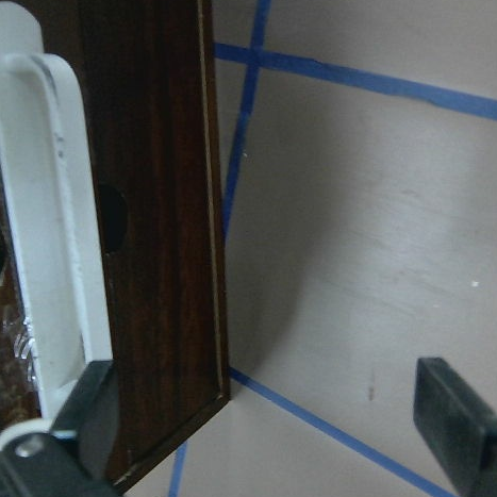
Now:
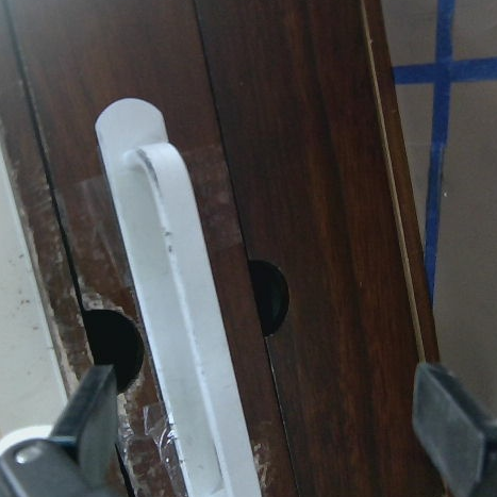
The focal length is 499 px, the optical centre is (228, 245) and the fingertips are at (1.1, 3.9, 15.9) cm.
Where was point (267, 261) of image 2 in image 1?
[114, 187]
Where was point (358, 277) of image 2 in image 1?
[178, 213]
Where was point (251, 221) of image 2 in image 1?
[105, 149]
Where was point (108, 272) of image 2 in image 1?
out of view
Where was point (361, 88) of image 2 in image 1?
[192, 53]
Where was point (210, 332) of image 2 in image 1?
[88, 236]
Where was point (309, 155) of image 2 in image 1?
[151, 99]
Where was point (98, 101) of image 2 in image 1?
out of view
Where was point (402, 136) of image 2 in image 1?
[216, 102]
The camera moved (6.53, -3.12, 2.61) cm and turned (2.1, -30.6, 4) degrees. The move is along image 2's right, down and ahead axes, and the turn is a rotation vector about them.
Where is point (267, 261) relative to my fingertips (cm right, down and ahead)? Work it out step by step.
Match in image 1: (114, 187)
Lens distortion: small
Without the rotation = (114, 187) rotated by (-2.1, 30.6, -4) degrees = (384, 203)
Disparity in x = 384 - 267 = 117 px
Pixels from centre = 384 - 228 = 156 px
Depth = (focal length · move right - pixels from centre · move ahead) / disparity = (499 · 6.53 - 156 · 2.61) / 117 = (3258.47 - 407.16) / 117 = 2851.31 / 117 = 24.4 cm
Right of the camera = (x - centre x) · depth / focal length = (267 - 228) · 24.4 / 499 = 1.9 cm
Down from the camera = (y - centre y) · depth / focal length = (261 - 245) · 24.4 / 499 = 0.8 cm
From the fingertips = (right, down, depth) - fingertips = (1.9, 0.8, 24.4) - (1.1, 3.9, 15.9) = (0.8, -3.1, 8.5) cm
Between the fingers? no
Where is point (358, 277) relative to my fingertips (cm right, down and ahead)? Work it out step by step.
Match in image 1: (178, 213)
Lens distortion: small
Without the rotation = (178, 213) rotated by (-2.1, 30.6, -4) degrees = (457, 223)
Disparity in x = 457 - 358 = 99 px
Pixels from centre = 457 - 228 = 229 px
Depth = (focal length · move right - pixels from centre · move ahead) / disparity = (499 · 6.53 - 229 · 2.61) / 99 = (3258.47 - 597.69) / 99 = 2660.78 / 99 = 26.9 cm
Right of the camera = (x - centre x) · depth / focal length = (358 - 228) · 26.9 / 499 = 7.0 cm
Down from the camera = (y - centre y) · depth / focal length = (277 - 245) · 26.9 / 499 = 1.7 cm
From the fingertips = (right, down, depth) - fingertips = (7.0, 1.7, 26.9) - (1.1, 3.9, 15.9) = (5.9, -2.2, 11.0) cm
Between the fingers? no
